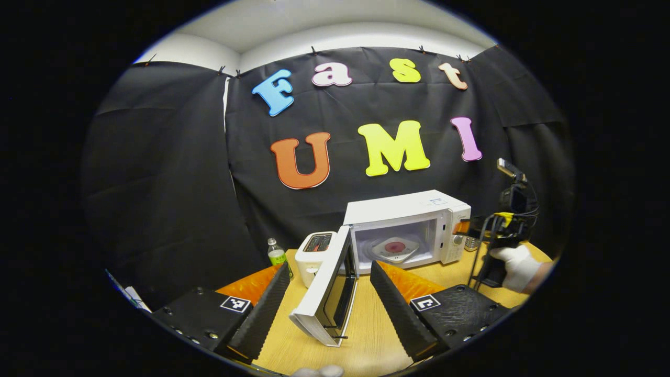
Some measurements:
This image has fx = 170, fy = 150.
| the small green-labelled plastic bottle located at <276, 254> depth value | 481 millimetres. |
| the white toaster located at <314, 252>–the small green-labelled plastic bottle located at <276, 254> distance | 130 millimetres. |
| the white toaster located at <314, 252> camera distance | 473 millimetres. |
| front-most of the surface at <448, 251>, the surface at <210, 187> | The surface at <448, 251>. |
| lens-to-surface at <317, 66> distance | 698 millimetres. |
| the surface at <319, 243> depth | 530 millimetres. |
